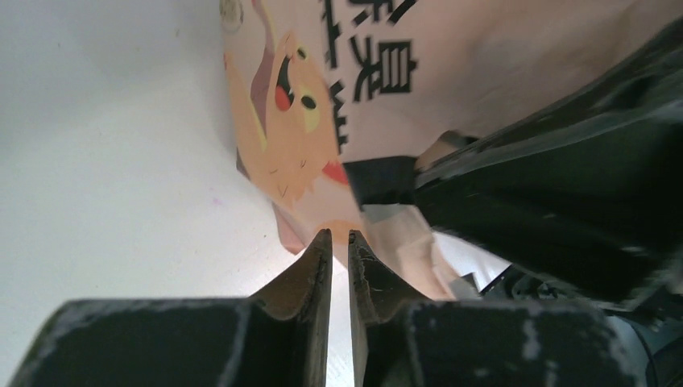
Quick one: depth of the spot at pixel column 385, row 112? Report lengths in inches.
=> ~4.9 in.
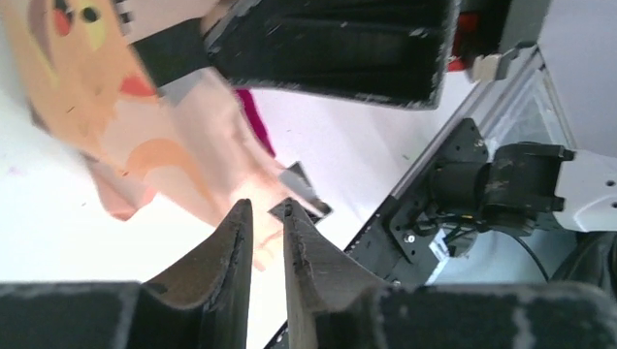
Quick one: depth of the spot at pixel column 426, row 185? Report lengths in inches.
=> ~19.8 in.
